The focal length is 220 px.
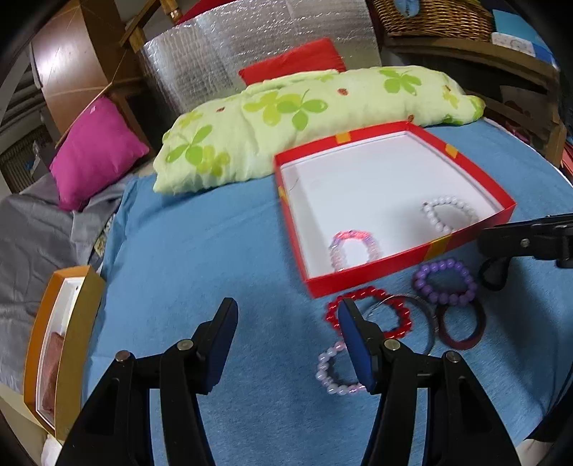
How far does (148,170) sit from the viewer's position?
568mm

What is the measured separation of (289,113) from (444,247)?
13.01 inches

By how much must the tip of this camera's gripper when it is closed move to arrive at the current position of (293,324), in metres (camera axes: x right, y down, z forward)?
(0.007, 0.034, 0.056)

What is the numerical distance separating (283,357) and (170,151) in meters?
0.424

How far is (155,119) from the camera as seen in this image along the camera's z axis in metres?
0.738

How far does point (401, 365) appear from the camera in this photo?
63mm

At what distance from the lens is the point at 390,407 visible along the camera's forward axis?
0.047 meters

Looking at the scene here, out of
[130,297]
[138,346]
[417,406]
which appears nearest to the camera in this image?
[417,406]

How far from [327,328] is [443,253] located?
13.3cm

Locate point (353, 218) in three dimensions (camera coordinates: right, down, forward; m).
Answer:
(0.075, -0.031, 0.239)

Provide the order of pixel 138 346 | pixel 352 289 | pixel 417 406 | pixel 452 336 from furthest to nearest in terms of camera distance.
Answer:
pixel 138 346 > pixel 352 289 > pixel 452 336 > pixel 417 406

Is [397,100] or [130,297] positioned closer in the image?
[130,297]

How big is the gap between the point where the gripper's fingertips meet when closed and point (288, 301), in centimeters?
7.5

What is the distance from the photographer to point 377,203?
24.3 cm

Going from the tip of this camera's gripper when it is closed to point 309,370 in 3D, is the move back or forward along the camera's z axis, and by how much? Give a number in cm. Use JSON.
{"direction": "forward", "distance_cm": 2.4}

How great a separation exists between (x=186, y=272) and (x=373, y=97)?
0.433 meters

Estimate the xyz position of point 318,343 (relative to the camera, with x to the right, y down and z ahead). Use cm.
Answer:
(2.7, 8.0, 16.8)

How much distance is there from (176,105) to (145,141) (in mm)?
232

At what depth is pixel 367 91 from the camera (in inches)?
12.53

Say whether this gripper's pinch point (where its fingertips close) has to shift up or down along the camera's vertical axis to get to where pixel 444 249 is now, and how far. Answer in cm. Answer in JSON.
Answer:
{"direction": "up", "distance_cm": 3.1}

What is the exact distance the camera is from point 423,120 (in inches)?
12.88

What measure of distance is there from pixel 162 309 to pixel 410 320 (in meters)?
0.280

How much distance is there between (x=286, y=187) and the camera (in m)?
0.321

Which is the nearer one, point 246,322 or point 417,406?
point 417,406

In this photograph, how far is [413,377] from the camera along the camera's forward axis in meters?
0.055

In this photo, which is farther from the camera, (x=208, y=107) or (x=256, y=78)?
(x=256, y=78)

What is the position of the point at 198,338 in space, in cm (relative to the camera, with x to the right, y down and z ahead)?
(-3.7, 3.9, 8.2)
